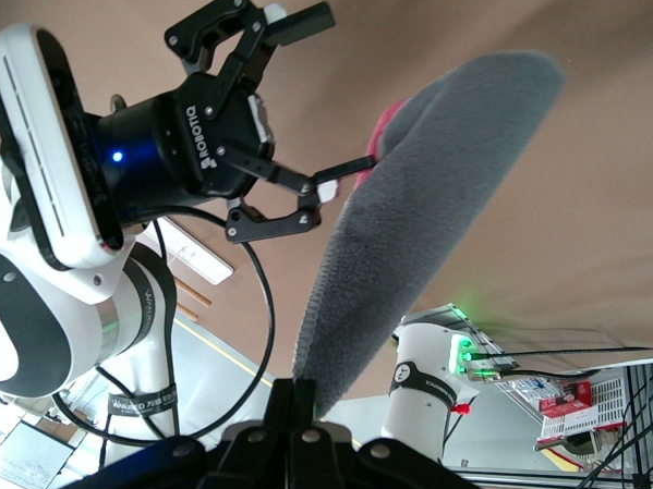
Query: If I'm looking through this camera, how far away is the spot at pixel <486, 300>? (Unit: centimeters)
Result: 77.0 cm.
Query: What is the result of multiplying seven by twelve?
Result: Eighty-four.
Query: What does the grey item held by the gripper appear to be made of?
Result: It appears to be made of a soft, fuzzy textile.
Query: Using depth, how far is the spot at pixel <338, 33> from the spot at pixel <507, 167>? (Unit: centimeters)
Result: 38.3 cm.
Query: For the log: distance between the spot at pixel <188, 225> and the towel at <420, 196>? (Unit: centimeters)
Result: 82.8 cm.
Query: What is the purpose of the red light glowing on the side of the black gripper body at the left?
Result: The light is blue, not red; its purpose is not evident.
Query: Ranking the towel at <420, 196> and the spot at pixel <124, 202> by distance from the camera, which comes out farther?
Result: The spot at pixel <124, 202>.
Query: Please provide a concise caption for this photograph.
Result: A robotic arm with a black gripper holds a piece of fabric above a work surface.
